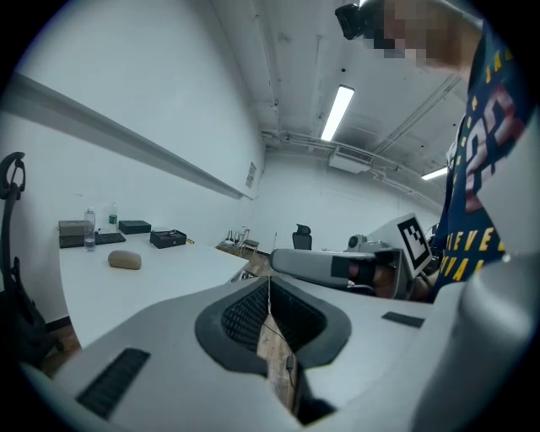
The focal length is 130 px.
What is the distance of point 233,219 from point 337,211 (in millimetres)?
2687

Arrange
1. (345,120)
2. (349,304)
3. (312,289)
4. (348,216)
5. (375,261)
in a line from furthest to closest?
(348,216) → (345,120) → (375,261) → (312,289) → (349,304)

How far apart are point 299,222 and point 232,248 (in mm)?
1815

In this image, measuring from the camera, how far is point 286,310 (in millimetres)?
81

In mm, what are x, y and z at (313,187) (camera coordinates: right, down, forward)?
(1208, -772, 3270)

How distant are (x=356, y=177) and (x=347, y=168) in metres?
0.523

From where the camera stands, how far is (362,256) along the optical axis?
0.336 ft

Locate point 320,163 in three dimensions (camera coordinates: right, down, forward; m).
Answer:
(1.443, -1.488, 3.260)

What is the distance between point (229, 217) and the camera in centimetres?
262.6

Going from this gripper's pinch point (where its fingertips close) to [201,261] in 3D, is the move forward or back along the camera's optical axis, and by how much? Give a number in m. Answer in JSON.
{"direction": "forward", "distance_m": 0.619}

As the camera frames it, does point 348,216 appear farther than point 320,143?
Yes

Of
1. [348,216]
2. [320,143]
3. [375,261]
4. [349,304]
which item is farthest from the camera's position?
[348,216]

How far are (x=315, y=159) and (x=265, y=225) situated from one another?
2.357 m

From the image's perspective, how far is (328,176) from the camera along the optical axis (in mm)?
3215

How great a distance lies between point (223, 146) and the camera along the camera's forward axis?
156.4 cm

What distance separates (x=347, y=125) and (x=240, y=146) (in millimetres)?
2198

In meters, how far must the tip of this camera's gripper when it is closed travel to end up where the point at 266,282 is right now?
0.015

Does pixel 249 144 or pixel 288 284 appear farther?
pixel 249 144

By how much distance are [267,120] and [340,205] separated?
2755mm

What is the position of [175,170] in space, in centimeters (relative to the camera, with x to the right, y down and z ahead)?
(-97.4, -47.5, 110.8)

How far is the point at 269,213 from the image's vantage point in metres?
3.411

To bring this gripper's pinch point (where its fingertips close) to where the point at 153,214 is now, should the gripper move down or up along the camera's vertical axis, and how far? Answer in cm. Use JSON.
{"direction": "up", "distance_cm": 6.8}

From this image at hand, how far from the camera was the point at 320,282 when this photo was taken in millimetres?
103

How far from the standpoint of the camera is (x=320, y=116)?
1.891 metres

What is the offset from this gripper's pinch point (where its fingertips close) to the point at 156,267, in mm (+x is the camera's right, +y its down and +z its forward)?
(-576, 205, 385)

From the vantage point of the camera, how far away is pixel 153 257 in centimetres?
55.9

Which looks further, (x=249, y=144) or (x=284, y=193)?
(x=284, y=193)
